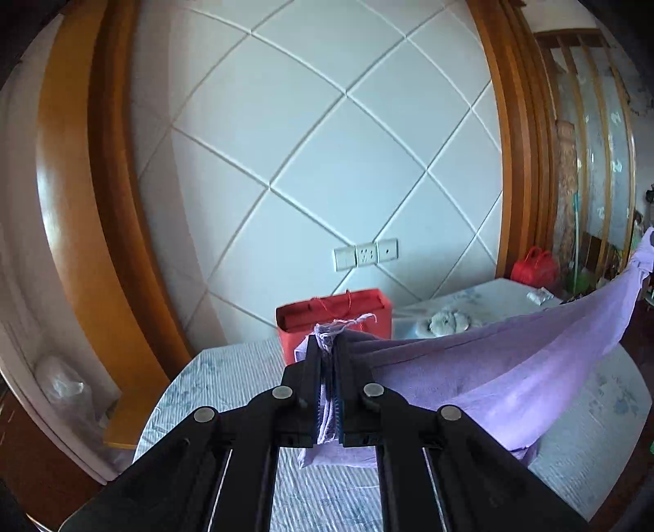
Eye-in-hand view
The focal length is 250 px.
1. How far away does pixel (123, 342) sit from the point where this was shot? Give it in m. Leave out the unit.
0.664
2. How far away does pixel (350, 172) sit from the point where this was shot? Give it in m. Leave out the unit.
0.803
3. How far away does pixel (449, 424) sit from the point where this was shot? Give it in m. Leave out the unit.
0.059
4. How far away does pixel (238, 118) sit from the point where this was shot? Give it in m. Leave out the unit.
0.654
5. How far away does pixel (191, 401) sit from the point where this was shot? Give it in m. Leave out the unit.
0.527
